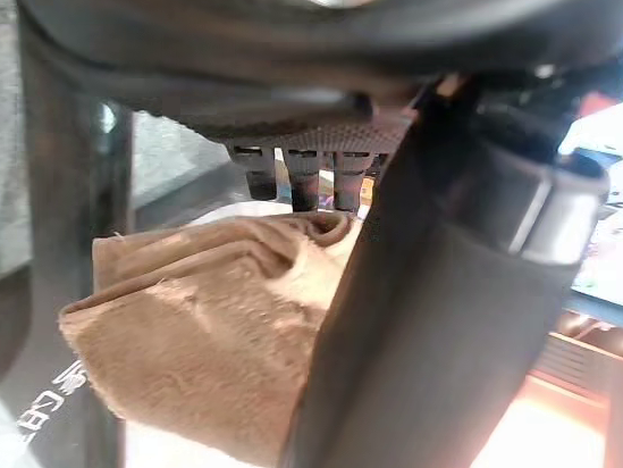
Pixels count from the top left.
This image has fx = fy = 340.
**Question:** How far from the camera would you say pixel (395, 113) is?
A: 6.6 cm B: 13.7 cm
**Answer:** A

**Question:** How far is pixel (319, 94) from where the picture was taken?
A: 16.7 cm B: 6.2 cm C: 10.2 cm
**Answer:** B

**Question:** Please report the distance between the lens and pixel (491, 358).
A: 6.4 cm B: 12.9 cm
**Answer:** A

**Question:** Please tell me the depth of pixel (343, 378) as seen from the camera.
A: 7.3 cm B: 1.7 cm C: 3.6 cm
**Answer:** A

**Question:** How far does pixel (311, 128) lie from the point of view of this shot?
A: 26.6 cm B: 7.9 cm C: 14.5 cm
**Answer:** B

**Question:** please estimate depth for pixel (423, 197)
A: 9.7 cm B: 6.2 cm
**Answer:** B

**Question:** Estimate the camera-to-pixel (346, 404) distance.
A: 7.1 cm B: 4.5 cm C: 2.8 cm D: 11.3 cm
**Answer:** A

